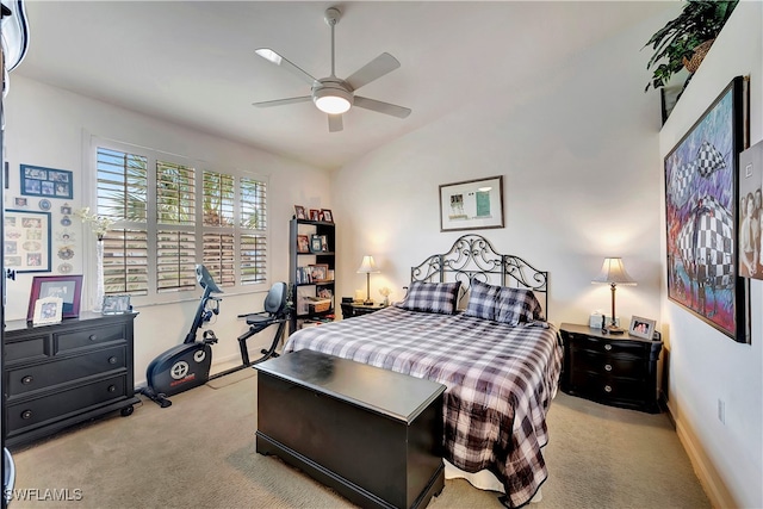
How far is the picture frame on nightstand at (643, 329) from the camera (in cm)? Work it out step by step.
Edge pixels: (629, 325), (655, 331)
Physical span ≈ 23.3 cm
Apparent span = √((655 - 629)² + (331 - 325)²) = 27 px
Focal length ≈ 340 px
Distance = focal length × physical span / apparent span = 340 × 23.3 / 27 = 293.4 cm
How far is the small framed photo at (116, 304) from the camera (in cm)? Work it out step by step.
Edge pixels: (102, 305), (131, 304)
Physical span ≈ 24.4 cm
Apparent span = √((131 - 102)² + (305 - 304)²) = 29 px
Distance = focal length × physical span / apparent span = 340 × 24.4 / 29 = 286.1 cm
